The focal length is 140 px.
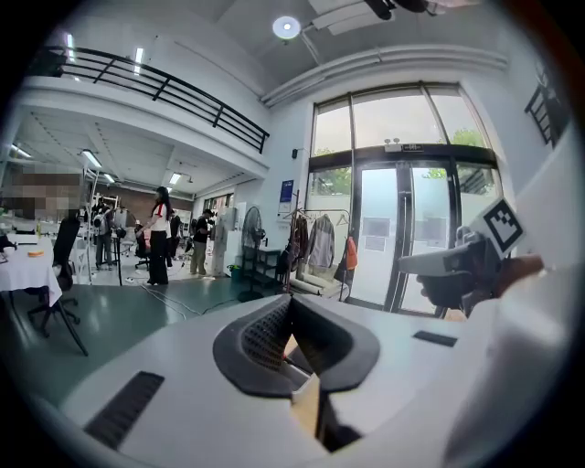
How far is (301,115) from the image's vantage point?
8.798 ft

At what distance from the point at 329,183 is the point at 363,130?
51.76 inches

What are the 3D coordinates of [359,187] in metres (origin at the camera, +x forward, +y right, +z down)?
(2.174, 1.186, -0.735)

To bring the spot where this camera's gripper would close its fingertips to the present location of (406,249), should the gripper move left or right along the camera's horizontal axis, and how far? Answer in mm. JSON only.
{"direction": "right", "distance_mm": 1681}

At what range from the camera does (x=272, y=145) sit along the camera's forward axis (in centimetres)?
313.3

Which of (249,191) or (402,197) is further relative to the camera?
(249,191)

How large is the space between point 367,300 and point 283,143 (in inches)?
142.85

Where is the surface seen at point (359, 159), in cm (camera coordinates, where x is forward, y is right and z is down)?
(217.3, 124.1, -128.1)

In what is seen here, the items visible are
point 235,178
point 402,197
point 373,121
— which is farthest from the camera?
point 235,178

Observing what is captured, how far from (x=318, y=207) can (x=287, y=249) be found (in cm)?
103.5

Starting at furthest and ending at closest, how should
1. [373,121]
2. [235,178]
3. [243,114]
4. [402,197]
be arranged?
[235,178], [243,114], [373,121], [402,197]

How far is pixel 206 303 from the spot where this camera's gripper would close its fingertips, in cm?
210.7

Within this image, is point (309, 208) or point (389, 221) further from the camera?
point (309, 208)

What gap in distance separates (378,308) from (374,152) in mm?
2621

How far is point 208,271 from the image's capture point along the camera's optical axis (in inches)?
124.00

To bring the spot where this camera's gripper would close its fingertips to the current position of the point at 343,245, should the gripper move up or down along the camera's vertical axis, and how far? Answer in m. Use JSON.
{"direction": "down", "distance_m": 0.199}

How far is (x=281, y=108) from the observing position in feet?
10.29

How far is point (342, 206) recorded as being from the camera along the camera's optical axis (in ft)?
7.72

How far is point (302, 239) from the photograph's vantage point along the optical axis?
92.65 inches

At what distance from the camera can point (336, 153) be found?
7.866 feet

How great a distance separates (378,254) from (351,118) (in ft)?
9.13

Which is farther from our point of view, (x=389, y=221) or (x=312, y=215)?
(x=312, y=215)

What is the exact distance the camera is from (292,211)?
2.57 meters

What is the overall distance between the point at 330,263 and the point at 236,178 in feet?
11.54

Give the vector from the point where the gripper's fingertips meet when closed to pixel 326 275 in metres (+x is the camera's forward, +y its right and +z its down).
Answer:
(2.446, 0.690, 0.830)

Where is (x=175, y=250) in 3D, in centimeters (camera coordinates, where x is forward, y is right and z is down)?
(370.0, -374.9, 67.5)

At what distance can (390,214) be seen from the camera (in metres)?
1.86
